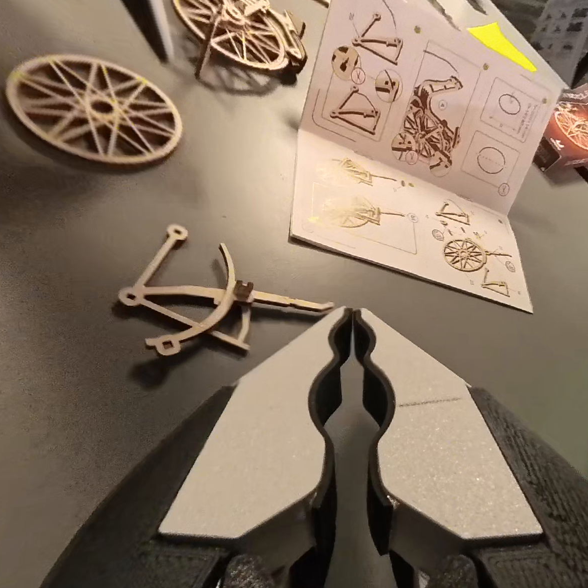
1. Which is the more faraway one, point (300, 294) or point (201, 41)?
Point (201, 41).
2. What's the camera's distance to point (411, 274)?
22.3 cm.
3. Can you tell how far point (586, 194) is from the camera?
36.7 cm.
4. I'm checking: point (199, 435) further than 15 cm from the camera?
Nope.
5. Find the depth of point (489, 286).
24.0 cm.
